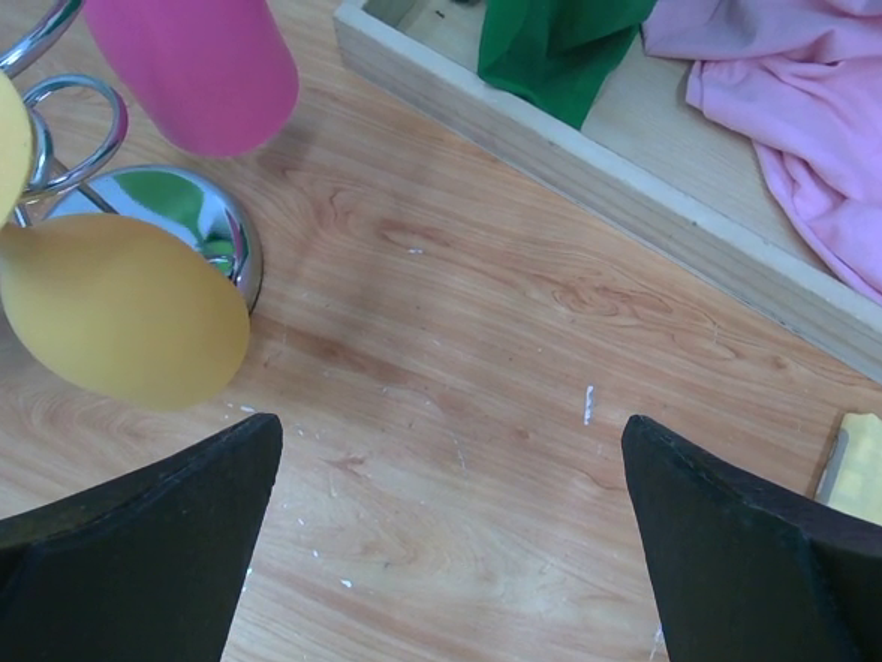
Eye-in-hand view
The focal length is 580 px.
Prompt: How far is the fingertip position from the pink cup near (207,66)? Roughly is fine. Answer in a sentence.
Response: The gap is 214 millimetres.

